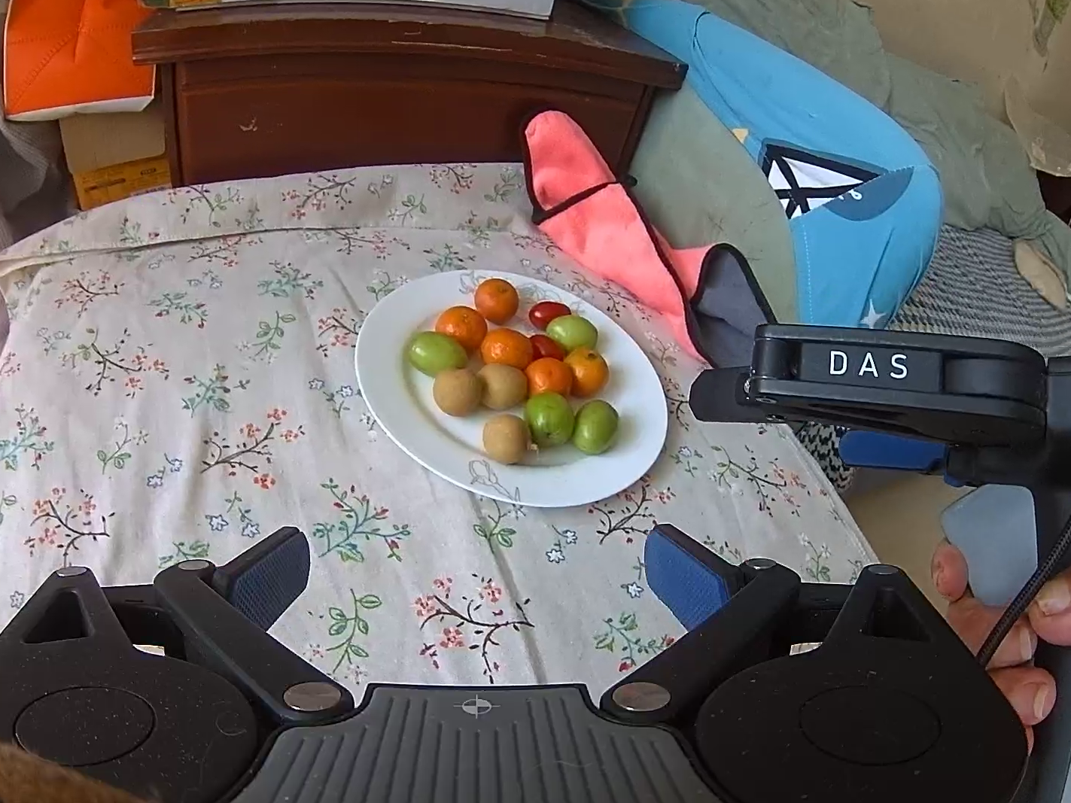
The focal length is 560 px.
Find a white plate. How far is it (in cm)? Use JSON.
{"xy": [555, 476], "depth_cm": 31.9}
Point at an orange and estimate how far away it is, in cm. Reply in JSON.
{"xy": [463, 323], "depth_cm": 36.2}
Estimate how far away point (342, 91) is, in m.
0.418
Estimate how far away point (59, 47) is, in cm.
34.7
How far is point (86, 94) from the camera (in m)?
0.387
